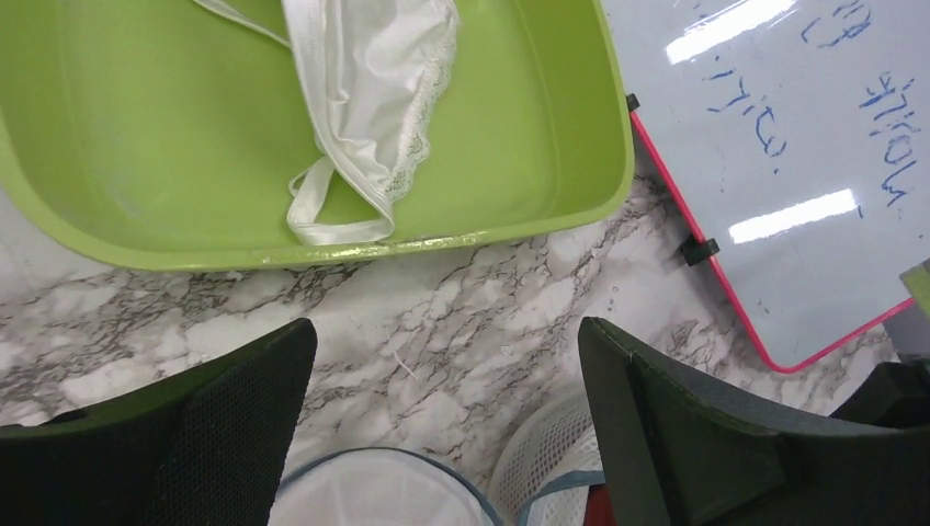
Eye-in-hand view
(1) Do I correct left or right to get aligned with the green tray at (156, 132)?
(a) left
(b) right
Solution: a
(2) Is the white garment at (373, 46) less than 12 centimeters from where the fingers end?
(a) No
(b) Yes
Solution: a
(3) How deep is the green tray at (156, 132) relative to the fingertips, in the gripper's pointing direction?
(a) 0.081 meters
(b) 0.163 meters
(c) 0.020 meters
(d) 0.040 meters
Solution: b
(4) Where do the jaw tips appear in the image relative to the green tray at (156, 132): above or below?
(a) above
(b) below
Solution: b
